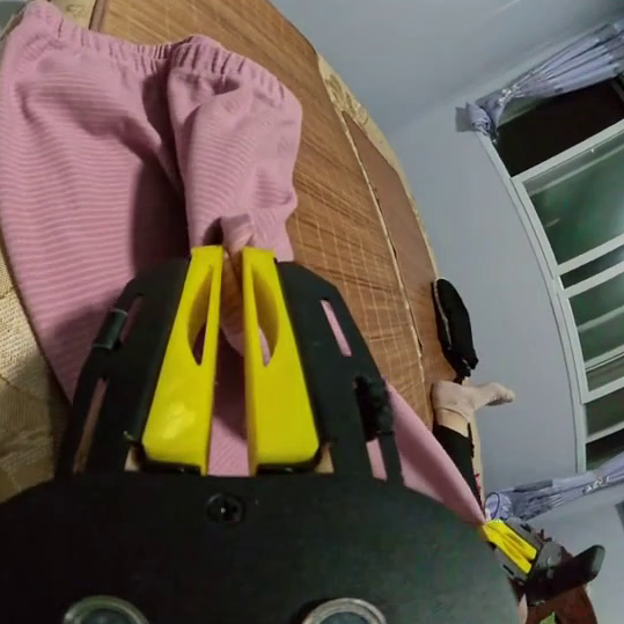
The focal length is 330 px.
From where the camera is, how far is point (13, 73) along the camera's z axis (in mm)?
134

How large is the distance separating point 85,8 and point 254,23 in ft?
1.95

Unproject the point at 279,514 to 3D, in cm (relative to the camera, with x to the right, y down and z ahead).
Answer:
(-0.4, 3.7, 5.4)

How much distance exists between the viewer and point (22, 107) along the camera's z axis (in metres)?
0.15

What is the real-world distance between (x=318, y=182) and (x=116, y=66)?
1.527 ft

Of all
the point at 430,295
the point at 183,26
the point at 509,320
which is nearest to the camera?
the point at 183,26

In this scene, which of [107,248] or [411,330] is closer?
[107,248]

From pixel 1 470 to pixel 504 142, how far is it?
3.23m

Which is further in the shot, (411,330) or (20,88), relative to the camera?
(411,330)

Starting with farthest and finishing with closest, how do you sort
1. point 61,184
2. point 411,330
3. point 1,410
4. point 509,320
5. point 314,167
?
point 509,320 > point 411,330 > point 314,167 > point 61,184 > point 1,410

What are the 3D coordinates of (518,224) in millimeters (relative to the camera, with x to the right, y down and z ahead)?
(1558, -566, 2166)

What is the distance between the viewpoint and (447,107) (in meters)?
2.36

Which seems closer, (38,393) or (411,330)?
(38,393)

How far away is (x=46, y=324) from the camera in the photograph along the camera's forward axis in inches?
6.41

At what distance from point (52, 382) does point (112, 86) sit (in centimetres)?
26.4

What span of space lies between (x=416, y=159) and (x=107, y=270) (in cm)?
276.9

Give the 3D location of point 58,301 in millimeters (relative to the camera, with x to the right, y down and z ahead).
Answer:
(-165, -1, 171)

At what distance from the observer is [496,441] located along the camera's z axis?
219.5 cm

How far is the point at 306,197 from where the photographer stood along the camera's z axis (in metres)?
0.56

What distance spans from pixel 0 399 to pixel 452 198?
2.73 metres

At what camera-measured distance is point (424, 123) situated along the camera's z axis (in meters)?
2.45

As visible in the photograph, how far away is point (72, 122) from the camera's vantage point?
18.4 centimetres

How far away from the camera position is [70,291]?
179mm
